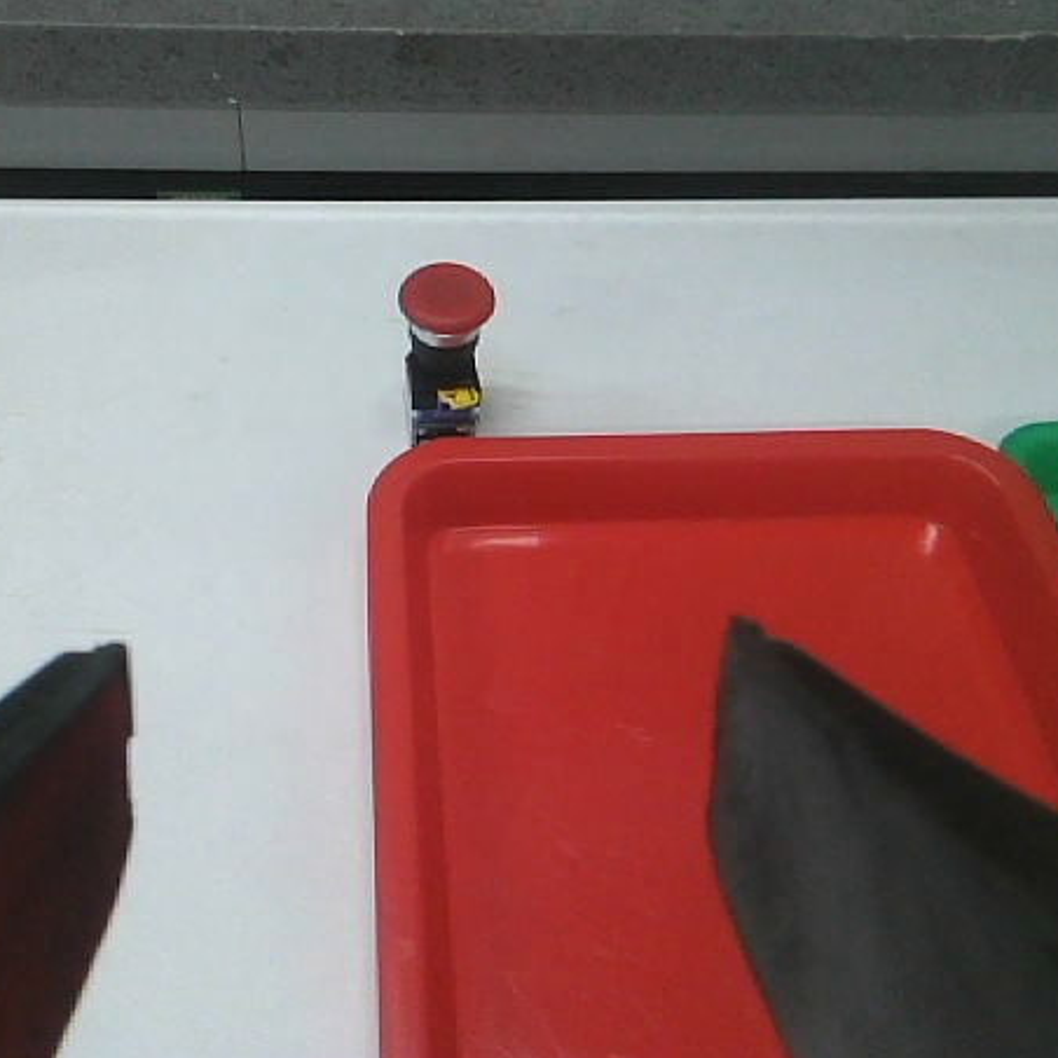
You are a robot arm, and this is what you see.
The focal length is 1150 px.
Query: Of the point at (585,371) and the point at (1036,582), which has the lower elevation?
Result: point at (585,371)
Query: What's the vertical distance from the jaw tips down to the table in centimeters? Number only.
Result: 27.6
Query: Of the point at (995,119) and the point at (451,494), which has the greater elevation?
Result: point at (995,119)
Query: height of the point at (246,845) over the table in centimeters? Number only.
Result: 0.0
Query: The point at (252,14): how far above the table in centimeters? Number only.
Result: 9.5
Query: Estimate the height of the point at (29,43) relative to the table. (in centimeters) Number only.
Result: 8.5
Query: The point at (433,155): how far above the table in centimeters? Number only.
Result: 2.6
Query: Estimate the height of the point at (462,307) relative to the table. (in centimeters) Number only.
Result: 7.3
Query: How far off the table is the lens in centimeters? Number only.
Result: 38.7
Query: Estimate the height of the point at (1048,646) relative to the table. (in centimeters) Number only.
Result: 2.7
